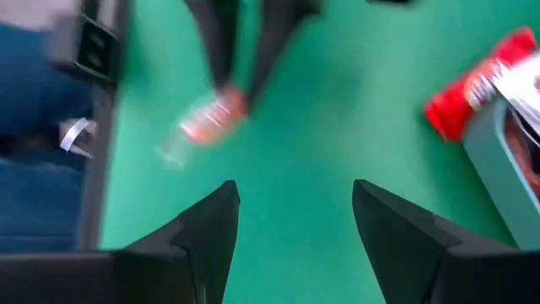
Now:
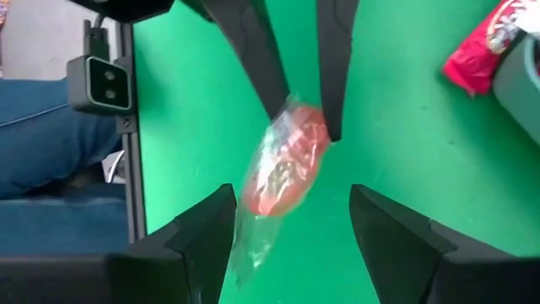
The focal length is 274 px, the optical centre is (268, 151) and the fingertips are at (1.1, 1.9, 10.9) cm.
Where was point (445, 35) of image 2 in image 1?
[431, 78]
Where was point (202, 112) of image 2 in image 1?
[187, 99]
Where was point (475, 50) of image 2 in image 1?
[454, 99]
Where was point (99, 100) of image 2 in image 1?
[81, 61]
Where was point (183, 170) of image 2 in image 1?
[154, 155]
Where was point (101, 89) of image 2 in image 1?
[85, 52]
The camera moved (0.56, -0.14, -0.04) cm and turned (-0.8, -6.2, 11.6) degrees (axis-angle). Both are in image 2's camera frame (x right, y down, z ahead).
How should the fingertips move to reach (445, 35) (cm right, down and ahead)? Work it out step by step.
In image 1: (431, 78)
Lens distortion: small, but the shift is too small to rely on once the turn is undone
Depth ~ 19.7 cm
Right of the camera ~ 12.9 cm
Down from the camera ~ -8.5 cm
From the fingertips = (right, down, depth) - fingertips = (12.9, -8.5, 19.7) - (1.1, 1.9, 10.9) = (11.8, -10.4, 8.8) cm
Is that point where the fingertips would close? no
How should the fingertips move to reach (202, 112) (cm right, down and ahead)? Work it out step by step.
In image 1: (187, 99)
Lens distortion: small
Without the rotation = (187, 99) rotated by (0.8, 6.2, -11.6) degrees = (209, 111)
Disparity in x = 209 - 202 = 7 px, too small to triangulate
Depth ~ 25.5 cm
Right of the camera = (x - centre x) * depth / focal length = (202 - 268) * 25.5 / 274 = -6.1 cm
Down from the camera = (y - centre y) * depth / focal length = (112 - 151) * 25.5 / 274 = -3.6 cm
From the fingertips = (right, down, depth) - fingertips = (-6.1, -3.6, 25.5) - (1.1, 1.9, 10.9) = (-7.2, -5.5, 14.6) cm
Is that point where the fingertips would close? no
